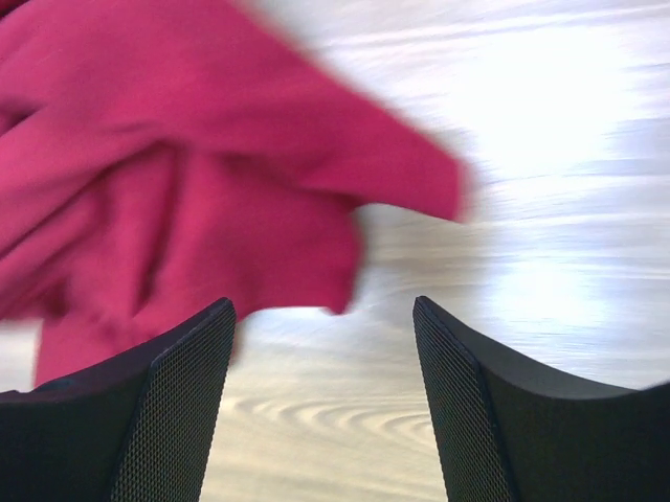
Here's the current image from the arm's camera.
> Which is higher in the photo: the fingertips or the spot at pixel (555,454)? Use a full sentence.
The fingertips are higher in the photo.
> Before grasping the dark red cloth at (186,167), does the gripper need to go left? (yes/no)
yes
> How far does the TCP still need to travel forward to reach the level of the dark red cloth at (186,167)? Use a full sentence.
The remaining forward travel before the fingers are even with the dark red cloth at (186,167) is 9.1 centimeters.
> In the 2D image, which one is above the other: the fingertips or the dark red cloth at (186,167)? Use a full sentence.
In the 2D image, the dark red cloth at (186,167) is above the fingertips.
